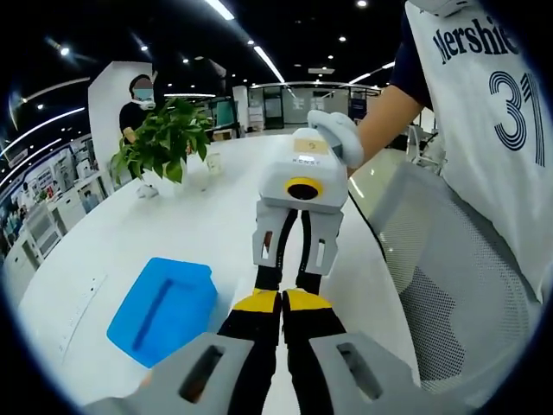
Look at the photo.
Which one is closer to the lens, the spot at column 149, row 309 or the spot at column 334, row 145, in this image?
The spot at column 334, row 145
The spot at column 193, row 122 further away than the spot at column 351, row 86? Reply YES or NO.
NO
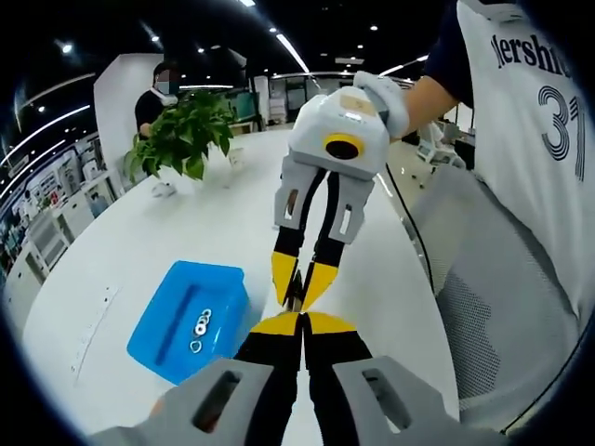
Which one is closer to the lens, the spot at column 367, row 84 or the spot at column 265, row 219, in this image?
The spot at column 367, row 84
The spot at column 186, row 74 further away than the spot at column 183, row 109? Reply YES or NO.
YES
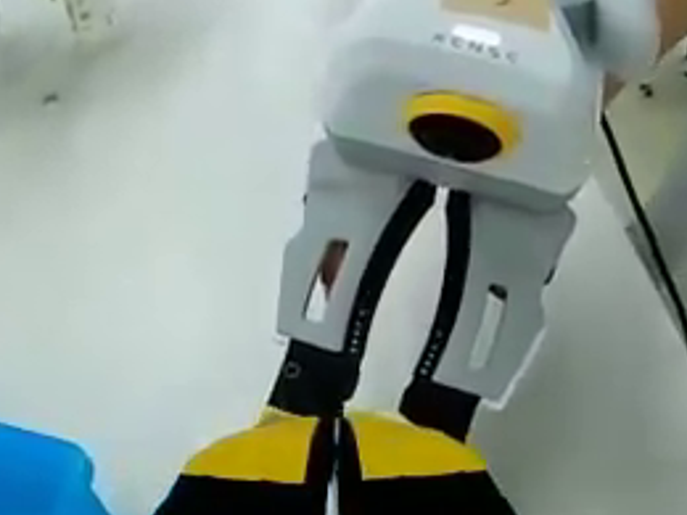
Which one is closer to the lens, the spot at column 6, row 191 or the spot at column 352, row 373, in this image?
The spot at column 352, row 373
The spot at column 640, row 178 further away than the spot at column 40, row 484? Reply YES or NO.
YES
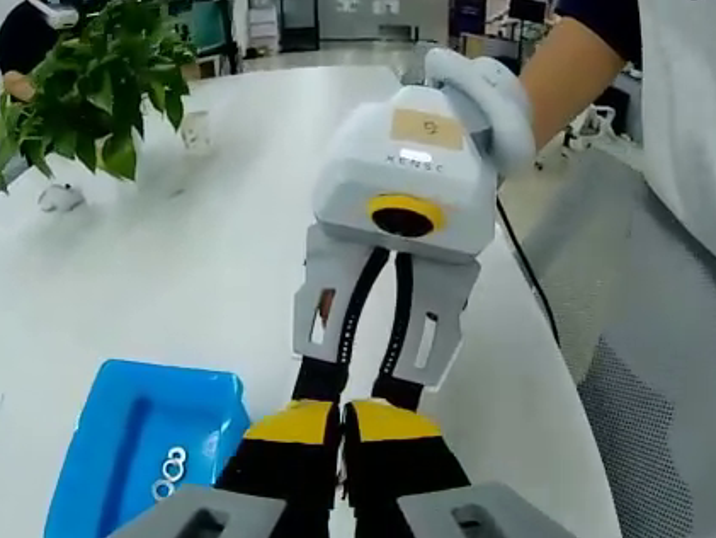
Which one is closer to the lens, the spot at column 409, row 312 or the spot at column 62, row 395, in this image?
The spot at column 409, row 312
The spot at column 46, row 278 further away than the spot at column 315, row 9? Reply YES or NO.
NO
